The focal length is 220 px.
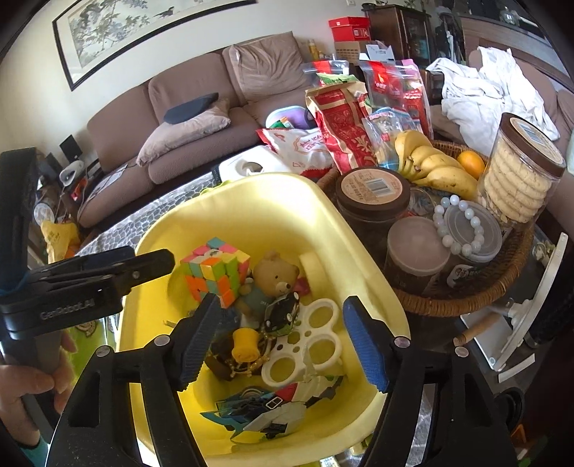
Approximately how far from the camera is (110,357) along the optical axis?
54 millimetres

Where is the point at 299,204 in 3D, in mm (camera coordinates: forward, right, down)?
(233, 19, -36)

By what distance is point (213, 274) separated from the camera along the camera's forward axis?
0.218 metres

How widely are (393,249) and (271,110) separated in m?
1.090

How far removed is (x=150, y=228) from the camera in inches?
8.98

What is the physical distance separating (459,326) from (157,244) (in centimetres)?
39.7

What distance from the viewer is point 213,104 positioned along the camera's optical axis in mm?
1005

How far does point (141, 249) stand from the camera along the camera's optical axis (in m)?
0.212

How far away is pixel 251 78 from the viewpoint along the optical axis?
1.213 m

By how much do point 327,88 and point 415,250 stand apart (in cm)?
28.3

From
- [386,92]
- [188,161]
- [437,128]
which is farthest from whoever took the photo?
[188,161]

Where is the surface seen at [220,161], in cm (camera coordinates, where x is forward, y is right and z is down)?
(104.1, -31.0, -38.9)

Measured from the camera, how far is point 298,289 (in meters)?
0.265

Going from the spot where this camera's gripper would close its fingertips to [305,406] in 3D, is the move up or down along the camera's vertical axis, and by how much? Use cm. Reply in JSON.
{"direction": "down", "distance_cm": 9.2}

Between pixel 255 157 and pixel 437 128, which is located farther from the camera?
pixel 437 128

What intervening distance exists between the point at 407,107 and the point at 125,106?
1.759 metres

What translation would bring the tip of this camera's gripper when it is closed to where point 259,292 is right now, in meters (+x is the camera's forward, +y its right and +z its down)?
(0.127, -0.027, 0.027)

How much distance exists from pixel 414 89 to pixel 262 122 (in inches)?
32.68

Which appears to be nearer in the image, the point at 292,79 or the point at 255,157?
the point at 255,157

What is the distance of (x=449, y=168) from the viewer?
0.250 metres

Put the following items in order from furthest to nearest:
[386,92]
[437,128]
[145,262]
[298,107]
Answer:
[437,128]
[298,107]
[386,92]
[145,262]

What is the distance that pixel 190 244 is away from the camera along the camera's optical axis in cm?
26.7

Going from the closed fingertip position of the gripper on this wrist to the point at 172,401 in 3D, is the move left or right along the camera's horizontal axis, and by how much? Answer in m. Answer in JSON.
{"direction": "left", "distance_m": 0.031}

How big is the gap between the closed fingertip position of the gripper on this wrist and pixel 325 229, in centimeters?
8.6

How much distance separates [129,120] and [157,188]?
77.5cm

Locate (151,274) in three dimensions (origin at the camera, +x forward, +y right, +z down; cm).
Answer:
(13.3, -9.0, 2.5)

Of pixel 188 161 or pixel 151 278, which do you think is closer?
pixel 151 278
